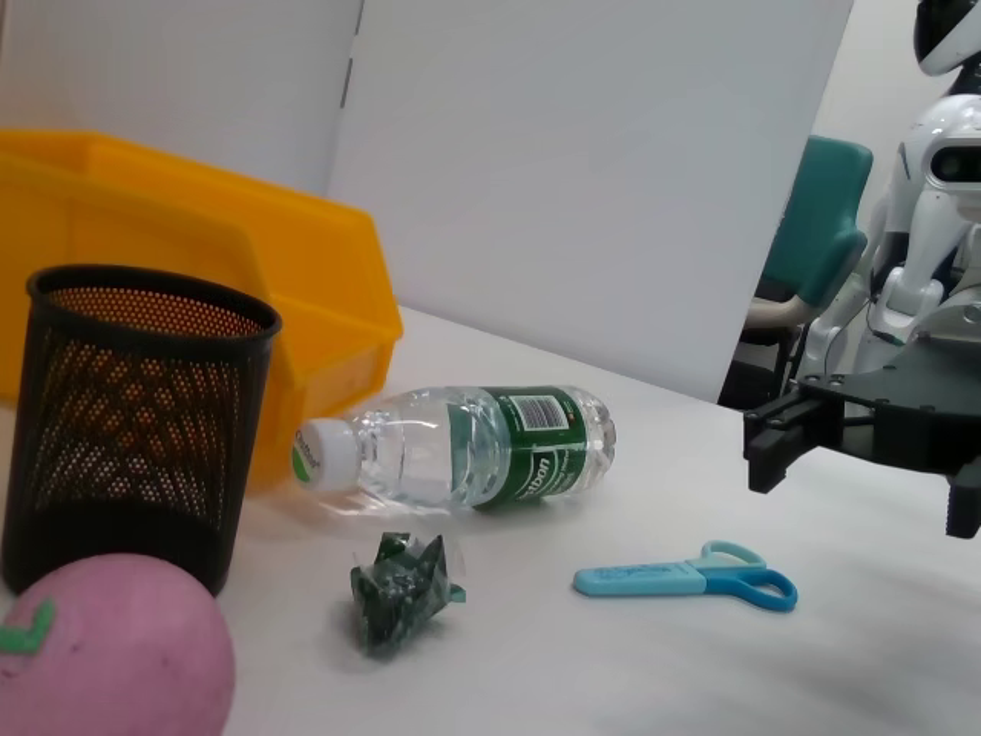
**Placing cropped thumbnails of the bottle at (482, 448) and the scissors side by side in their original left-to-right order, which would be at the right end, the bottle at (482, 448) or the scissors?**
the scissors

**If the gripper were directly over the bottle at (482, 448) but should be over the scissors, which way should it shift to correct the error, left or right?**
right

